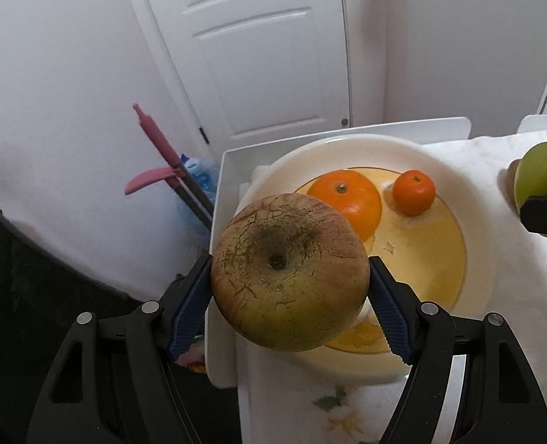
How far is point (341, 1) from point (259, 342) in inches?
41.76

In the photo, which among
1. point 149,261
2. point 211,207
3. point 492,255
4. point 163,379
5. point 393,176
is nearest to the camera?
point 163,379

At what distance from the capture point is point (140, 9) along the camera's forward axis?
581 mm

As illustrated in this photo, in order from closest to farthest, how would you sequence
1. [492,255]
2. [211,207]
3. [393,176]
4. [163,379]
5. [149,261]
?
[163,379] < [492,255] < [393,176] < [211,207] < [149,261]

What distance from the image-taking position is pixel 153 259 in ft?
2.45

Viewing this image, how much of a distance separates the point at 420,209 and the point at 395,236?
0.096 ft

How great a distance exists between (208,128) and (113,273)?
84.7cm

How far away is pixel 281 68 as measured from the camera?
897 millimetres

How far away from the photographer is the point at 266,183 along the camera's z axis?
195 mm

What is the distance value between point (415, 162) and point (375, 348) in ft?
0.51

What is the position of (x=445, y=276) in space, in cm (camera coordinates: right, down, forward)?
(12.2, 4.4, 14.5)

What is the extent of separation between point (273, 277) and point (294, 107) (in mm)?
1136

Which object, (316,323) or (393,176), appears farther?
(393,176)

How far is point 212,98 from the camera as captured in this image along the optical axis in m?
1.00

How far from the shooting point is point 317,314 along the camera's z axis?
77mm

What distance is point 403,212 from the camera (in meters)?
0.18

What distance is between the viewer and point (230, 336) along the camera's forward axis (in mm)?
152

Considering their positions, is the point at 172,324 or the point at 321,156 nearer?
the point at 172,324

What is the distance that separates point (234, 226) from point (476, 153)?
0.871 feet

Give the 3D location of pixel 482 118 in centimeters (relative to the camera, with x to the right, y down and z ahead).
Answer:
(51.6, -24.2, 40.7)

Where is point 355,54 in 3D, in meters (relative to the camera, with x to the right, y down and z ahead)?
(0.338, -0.702, 0.827)

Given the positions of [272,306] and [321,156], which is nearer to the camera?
[272,306]

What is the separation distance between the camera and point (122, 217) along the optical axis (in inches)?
24.58
